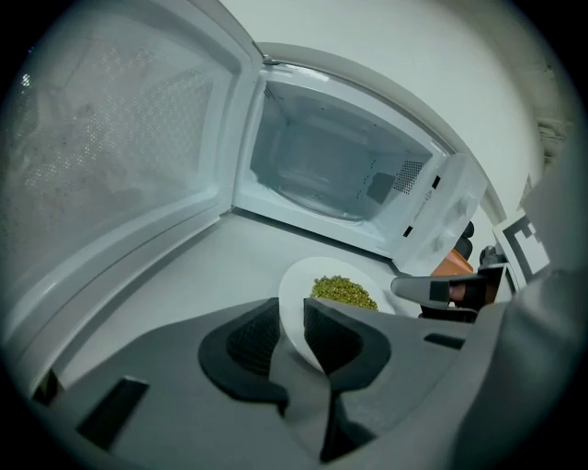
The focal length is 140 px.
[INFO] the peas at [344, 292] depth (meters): 0.155
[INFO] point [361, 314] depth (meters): 0.069
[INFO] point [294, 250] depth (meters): 0.210
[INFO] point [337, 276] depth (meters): 0.176
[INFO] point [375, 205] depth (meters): 0.305
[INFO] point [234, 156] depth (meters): 0.175
